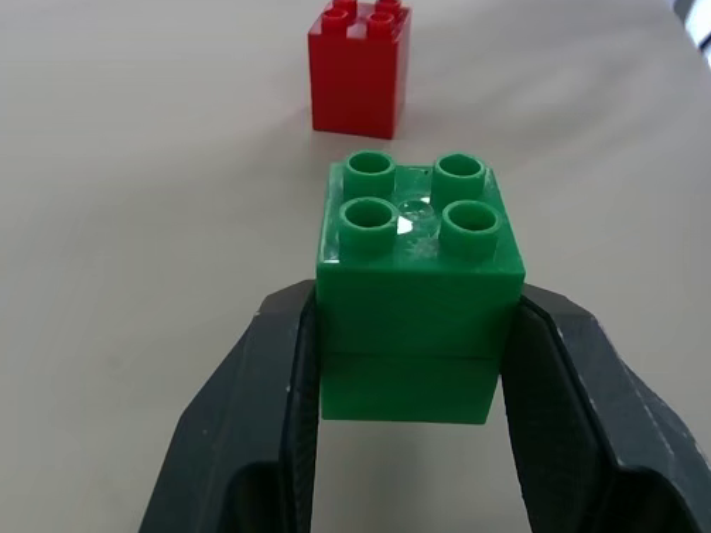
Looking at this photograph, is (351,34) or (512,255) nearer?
(512,255)

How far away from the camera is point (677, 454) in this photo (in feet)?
0.20

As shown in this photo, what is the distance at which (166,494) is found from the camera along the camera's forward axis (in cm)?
6.0

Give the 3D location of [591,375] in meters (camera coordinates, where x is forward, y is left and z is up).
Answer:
(0.067, -0.029, -0.013)

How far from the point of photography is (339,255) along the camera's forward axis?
0.09 m

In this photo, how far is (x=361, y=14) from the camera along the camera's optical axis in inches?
8.29

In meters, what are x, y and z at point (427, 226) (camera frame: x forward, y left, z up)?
(0.093, -0.012, 0.007)

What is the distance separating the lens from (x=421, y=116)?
229 mm

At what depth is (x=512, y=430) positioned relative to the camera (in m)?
0.09

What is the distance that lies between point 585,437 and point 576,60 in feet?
0.81

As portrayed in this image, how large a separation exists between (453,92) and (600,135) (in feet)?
0.21

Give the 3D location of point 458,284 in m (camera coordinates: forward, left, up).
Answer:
(0.085, -0.016, -0.003)

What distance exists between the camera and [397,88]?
210 mm

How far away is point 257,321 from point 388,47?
148 millimetres

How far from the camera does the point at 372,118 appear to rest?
215 millimetres

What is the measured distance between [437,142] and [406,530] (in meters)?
0.16

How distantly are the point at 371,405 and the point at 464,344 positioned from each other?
21 millimetres

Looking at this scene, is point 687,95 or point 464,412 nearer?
point 464,412

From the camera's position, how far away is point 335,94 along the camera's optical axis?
21.3cm

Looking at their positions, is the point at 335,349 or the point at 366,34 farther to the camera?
the point at 366,34
